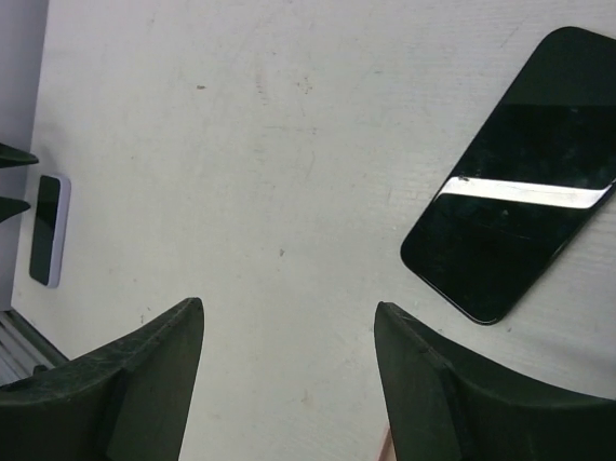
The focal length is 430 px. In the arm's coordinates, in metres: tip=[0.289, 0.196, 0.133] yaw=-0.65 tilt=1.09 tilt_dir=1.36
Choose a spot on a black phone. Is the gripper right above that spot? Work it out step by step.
Black phone: at (562, 139)
Going straight down, the gripper lands at: (430, 301)
Error right in the picture ≈ 0.070 m
Error up in the picture ≈ 0.081 m
Picture right, in the arm's axes = (cos(yaw), sin(yaw)) = (cos(-0.65), sin(-0.65)) = (0.796, -0.605)
Picture up, in the arm's axes = (-sin(yaw), cos(yaw)) = (0.605, 0.796)
Move = error right × picture right + error up × picture up = 0.070 × (0.796, -0.605) + 0.081 × (0.605, 0.796) = (0.105, 0.022) m
Goal = tip + move = (0.289, 0.196) + (0.105, 0.022) = (0.394, 0.218) m
Distance to move = √(0.105² + 0.022²) = 0.107 m
Lined up (within 0.02 m)? 0.107 ≥ 0.02, so no
